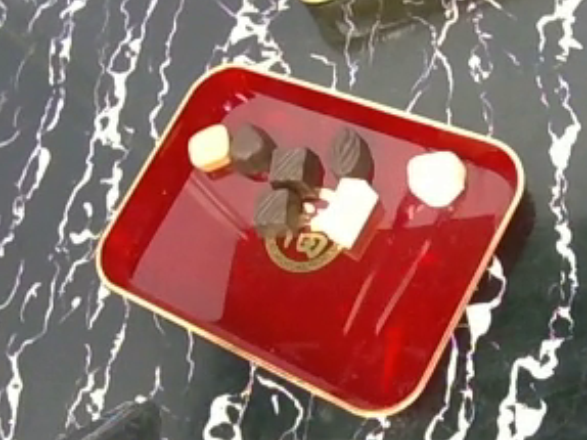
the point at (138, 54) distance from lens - 61.8 cm
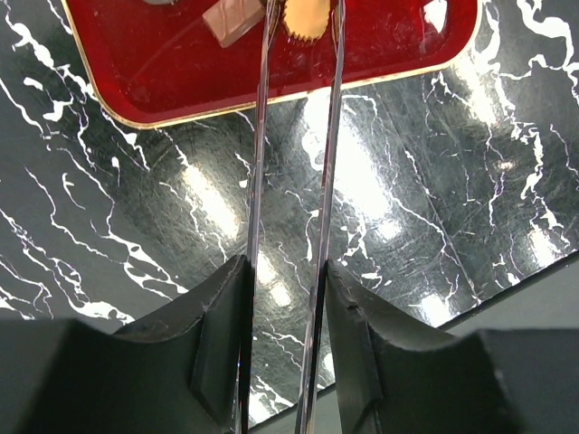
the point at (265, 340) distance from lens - 29.9 cm
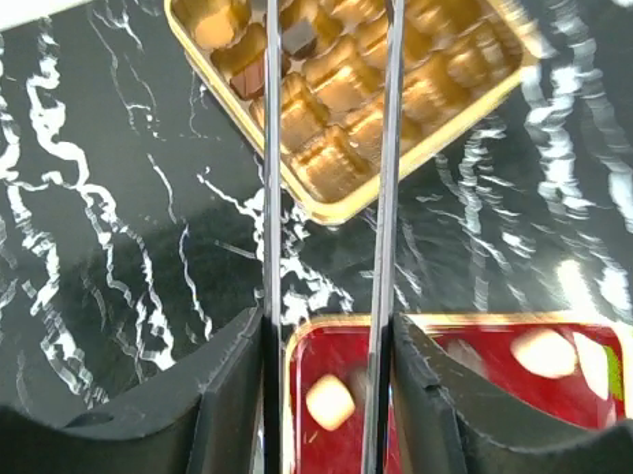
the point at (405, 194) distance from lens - 39.0 cm
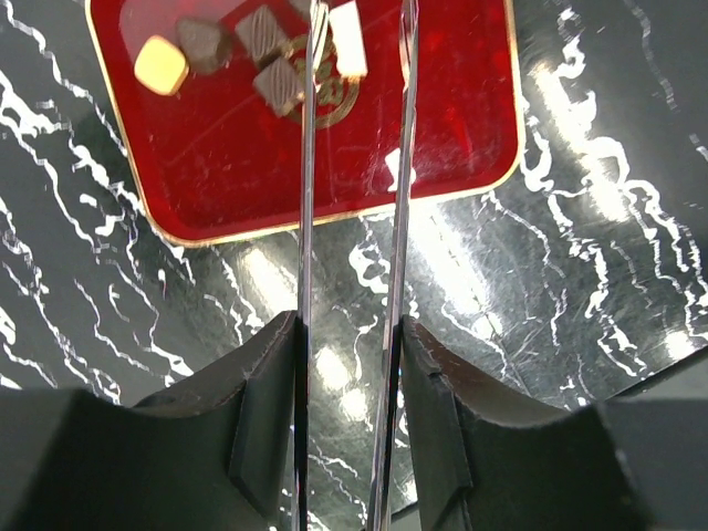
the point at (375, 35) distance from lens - 26.4 cm
